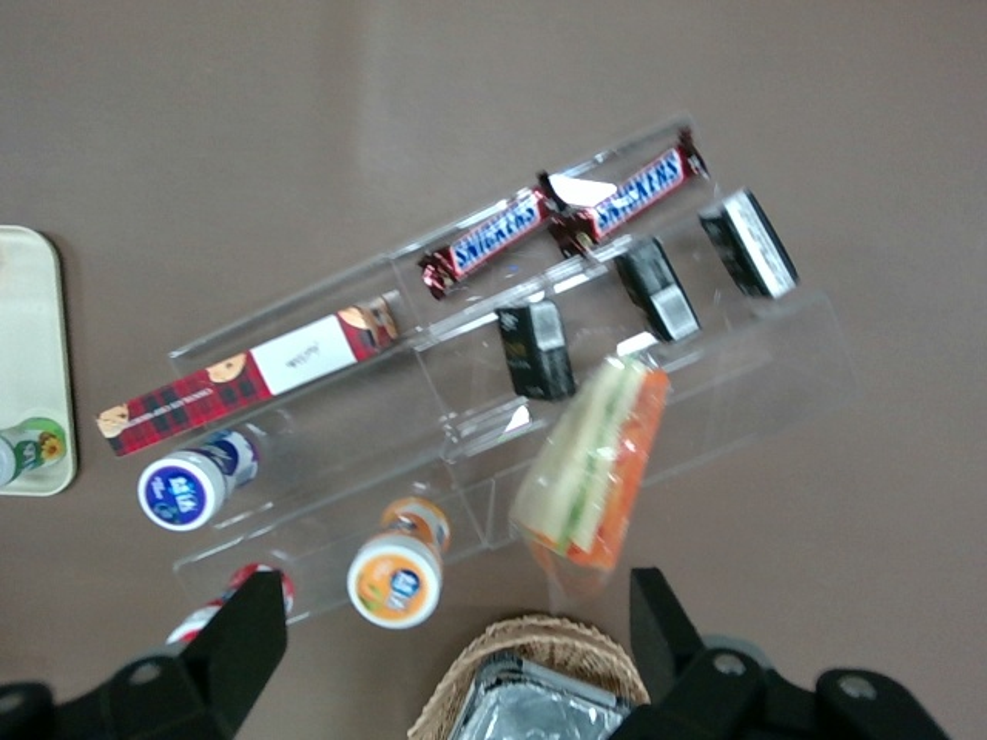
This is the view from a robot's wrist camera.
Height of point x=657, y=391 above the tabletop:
16.9 centimetres
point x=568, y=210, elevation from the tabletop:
3.8 centimetres
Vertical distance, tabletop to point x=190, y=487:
17.3 centimetres
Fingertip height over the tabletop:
41.9 centimetres
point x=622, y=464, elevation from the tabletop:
21.3 centimetres
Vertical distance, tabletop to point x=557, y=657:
4.6 centimetres
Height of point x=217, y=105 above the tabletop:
0.0 centimetres
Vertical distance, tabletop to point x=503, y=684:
7.9 centimetres
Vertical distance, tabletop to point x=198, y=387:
11.1 centimetres
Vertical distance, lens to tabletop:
56.3 centimetres
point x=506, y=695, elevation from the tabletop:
7.7 centimetres
